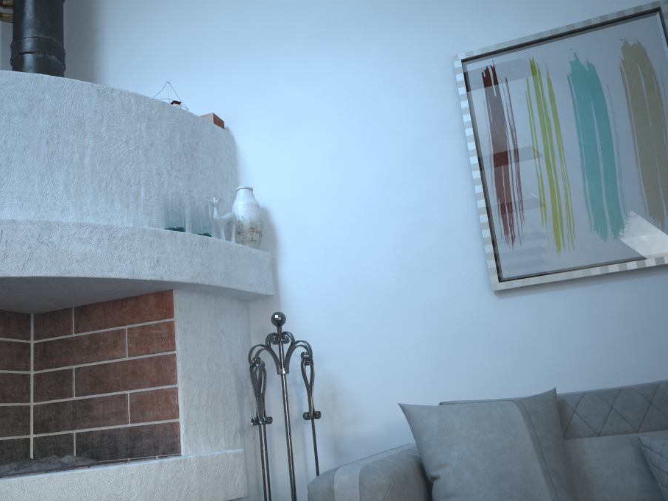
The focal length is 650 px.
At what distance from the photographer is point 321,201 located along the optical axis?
3349 millimetres

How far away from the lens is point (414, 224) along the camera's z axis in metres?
3.17

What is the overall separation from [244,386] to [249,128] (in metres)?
1.40

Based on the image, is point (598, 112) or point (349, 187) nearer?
point (598, 112)

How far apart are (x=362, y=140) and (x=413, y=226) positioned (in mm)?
535

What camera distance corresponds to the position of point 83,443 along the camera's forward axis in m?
2.86

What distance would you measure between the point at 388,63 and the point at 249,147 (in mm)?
861

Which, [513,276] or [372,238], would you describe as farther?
[372,238]

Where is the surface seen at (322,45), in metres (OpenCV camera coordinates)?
(-0.06, -1.11, 3.54)

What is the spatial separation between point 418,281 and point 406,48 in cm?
121

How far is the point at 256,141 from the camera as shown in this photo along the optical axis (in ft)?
11.6

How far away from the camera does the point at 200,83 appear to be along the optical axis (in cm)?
374

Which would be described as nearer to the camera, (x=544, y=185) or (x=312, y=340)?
(x=544, y=185)

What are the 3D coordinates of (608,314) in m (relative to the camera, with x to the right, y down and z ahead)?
(1.17, 0.27, 2.81)

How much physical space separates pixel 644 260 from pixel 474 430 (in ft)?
4.18

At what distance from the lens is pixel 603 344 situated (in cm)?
279

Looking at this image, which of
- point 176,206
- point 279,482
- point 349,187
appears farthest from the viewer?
point 349,187

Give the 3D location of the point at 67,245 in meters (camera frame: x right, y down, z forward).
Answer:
(-1.03, -0.02, 2.51)

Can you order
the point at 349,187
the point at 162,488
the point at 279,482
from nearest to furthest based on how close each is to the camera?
the point at 162,488
the point at 279,482
the point at 349,187

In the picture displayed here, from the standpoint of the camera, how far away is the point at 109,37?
4038mm

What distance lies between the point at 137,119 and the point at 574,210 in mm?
2019

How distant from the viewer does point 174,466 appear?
8.33ft

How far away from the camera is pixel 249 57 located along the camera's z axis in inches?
145
